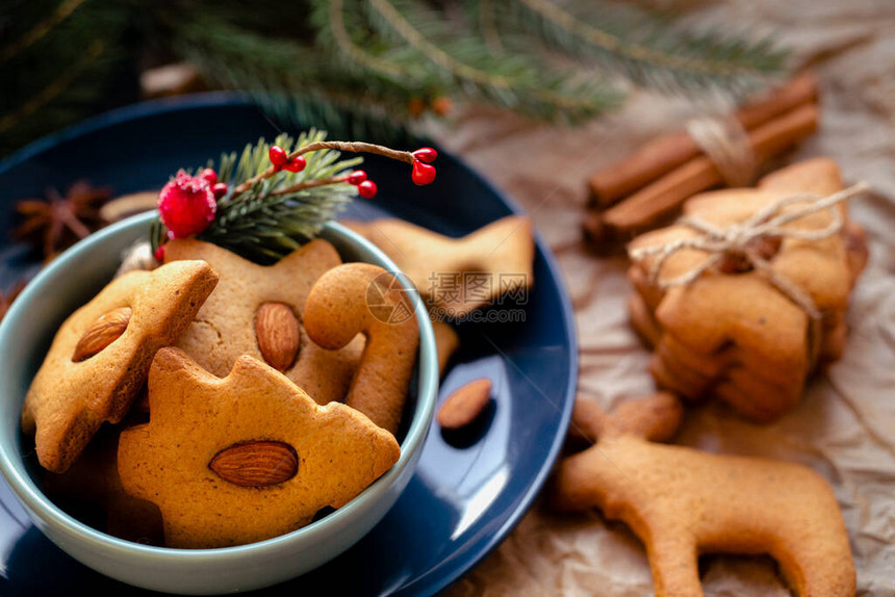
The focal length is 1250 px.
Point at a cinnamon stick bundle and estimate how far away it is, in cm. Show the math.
Pixel: (693, 165)
Edge pixels: (583, 226), (816, 97)
Size in pixels = √((816 - 583)² + (226 - 97)²) = 266 px
Actual size ≈ 8.7 cm
Depth = focal length · actual size / size in pixels = 1250 · 8.7 / 266 = 40.9 cm
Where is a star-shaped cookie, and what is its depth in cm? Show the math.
Pixel: (244, 452)
Edge pixels: (119, 446), (395, 461)
Size in pixels = √((395 - 119)² + (461 - 446)²) = 276 px
Actual size ≈ 6.0 cm
Depth = focal length · actual size / size in pixels = 1250 · 6.0 / 276 = 27.2 cm
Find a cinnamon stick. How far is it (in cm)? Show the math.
Pixel: (696, 177)
Edge pixels: (586, 235), (819, 112)
Size in pixels = √((819 - 586)² + (235 - 112)²) = 263 px
Actual size ≈ 8.5 cm
Depth = focal length · actual size / size in pixels = 1250 · 8.5 / 263 = 40.4 cm
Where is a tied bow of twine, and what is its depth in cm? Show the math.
Pixel: (747, 242)
Edge pixels: (633, 259), (868, 188)
Size in pixels = √((868 - 633)² + (259 - 188)²) = 245 px
Actual size ≈ 6.8 cm
Depth = focal length · actual size / size in pixels = 1250 · 6.8 / 245 = 34.7 cm
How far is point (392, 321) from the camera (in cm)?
29.2
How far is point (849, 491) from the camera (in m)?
0.346
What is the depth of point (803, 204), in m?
0.356
